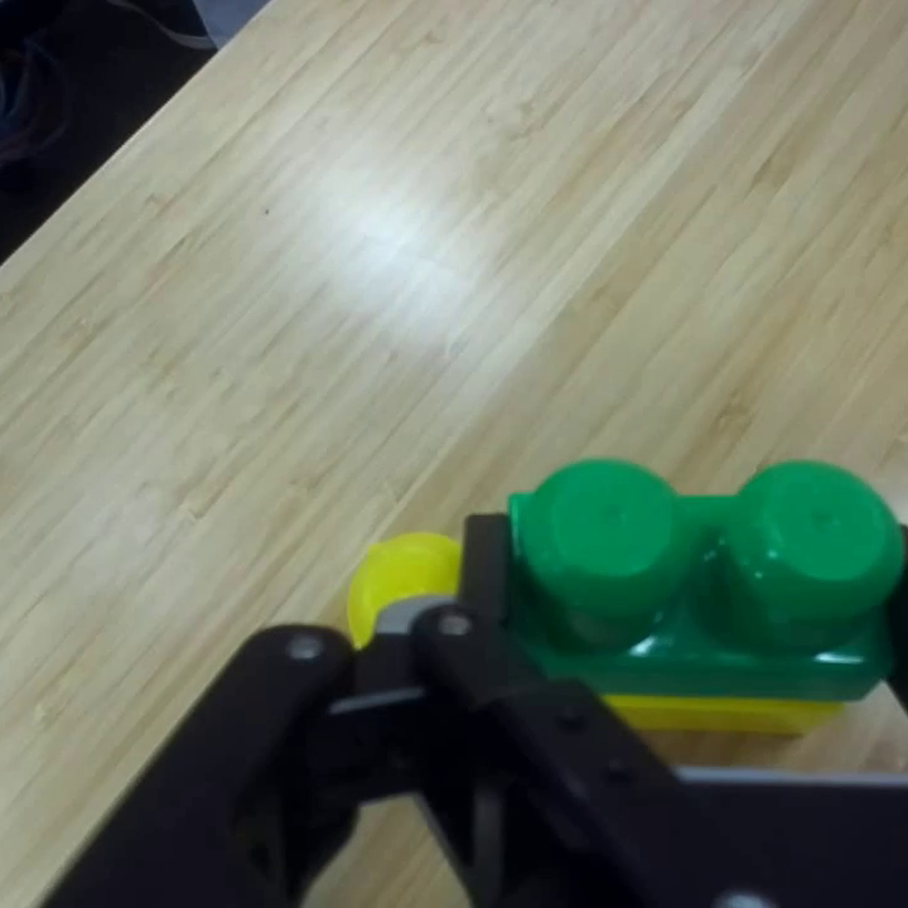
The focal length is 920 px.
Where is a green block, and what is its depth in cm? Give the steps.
Position in the image: (687, 594)
Opposite edges: (703, 696), (706, 496)
Span in pixels = √((706 - 703)² + (696 - 496)²) = 200 px
Real span ≈ 3.2 cm
Distance = focal length × real span / span in pixels = 920 × 3.2 / 200 = 14.7 cm
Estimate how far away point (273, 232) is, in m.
0.273
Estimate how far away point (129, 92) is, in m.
1.282
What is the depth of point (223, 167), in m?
0.284
